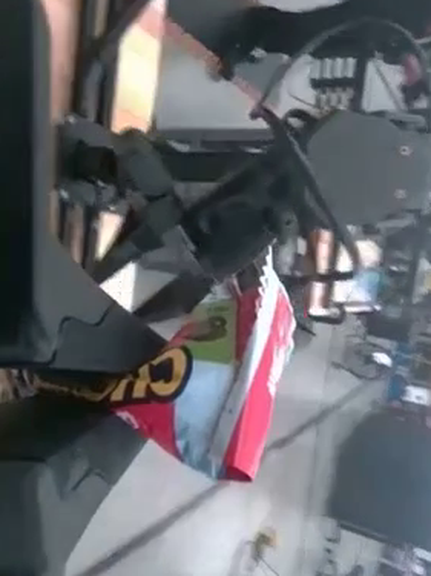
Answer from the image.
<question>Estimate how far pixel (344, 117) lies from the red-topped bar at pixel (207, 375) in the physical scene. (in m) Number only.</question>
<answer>0.25</answer>
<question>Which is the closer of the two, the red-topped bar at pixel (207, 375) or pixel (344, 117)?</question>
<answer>red-topped bar at pixel (207, 375)</answer>
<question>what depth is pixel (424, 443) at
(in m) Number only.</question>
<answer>4.71</answer>
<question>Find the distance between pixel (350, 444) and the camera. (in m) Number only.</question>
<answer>5.05</answer>
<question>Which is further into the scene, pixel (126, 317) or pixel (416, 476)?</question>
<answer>pixel (416, 476)</answer>
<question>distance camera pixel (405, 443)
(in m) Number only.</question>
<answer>4.80</answer>
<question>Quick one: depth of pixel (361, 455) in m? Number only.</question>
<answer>4.98</answer>
